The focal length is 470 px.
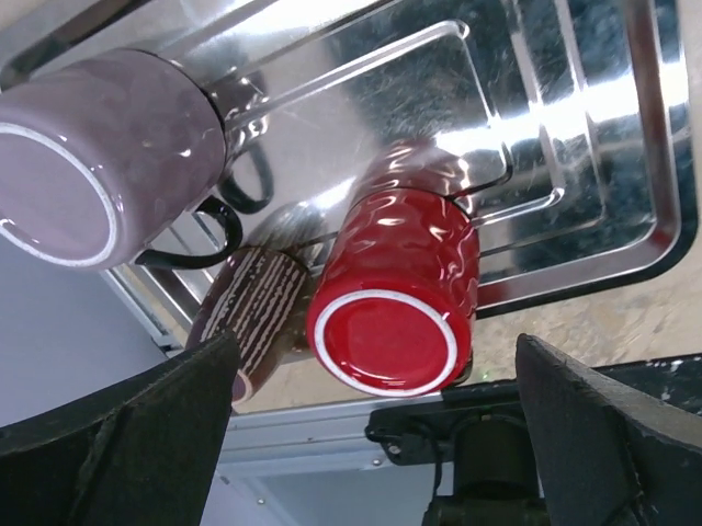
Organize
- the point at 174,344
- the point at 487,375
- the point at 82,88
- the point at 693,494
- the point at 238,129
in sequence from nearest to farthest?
the point at 693,494 → the point at 82,88 → the point at 238,129 → the point at 487,375 → the point at 174,344

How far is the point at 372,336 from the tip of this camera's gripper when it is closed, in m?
0.077

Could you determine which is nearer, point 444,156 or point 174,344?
point 444,156

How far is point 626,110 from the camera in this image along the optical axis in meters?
0.217

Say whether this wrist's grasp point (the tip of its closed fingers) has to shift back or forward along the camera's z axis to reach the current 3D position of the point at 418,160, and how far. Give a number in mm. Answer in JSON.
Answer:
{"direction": "forward", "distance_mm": 111}

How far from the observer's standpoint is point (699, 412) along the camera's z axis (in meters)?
0.318

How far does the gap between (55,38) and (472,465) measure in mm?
362

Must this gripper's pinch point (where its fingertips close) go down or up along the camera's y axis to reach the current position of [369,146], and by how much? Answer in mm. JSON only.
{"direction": "up", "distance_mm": 90}

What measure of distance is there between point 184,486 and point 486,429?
27.9 centimetres

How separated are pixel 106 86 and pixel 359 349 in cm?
16.6

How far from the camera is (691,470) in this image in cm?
5.6

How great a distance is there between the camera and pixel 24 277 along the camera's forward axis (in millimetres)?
367

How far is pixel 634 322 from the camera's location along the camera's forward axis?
0.290m

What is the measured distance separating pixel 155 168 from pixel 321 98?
0.089m

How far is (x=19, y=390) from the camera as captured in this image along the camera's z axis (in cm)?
35.5

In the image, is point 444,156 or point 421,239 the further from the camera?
point 444,156

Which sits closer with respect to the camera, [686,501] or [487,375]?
[686,501]

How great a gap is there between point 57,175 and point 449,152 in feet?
0.595

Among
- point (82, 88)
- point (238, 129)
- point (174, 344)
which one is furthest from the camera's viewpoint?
point (174, 344)

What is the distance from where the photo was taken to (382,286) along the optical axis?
20.9cm

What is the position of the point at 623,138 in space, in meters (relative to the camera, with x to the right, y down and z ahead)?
(0.138, -0.063, 0.225)

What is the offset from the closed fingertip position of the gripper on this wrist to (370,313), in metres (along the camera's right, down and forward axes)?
(0.001, -0.002, 0.069)

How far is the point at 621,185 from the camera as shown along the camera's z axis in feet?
0.783

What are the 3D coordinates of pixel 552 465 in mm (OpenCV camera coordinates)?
(49, 49, 108)

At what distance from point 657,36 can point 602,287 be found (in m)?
0.140

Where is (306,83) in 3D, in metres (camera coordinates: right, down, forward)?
(-0.022, -0.093, 0.248)

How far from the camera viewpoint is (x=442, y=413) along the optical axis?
0.371m
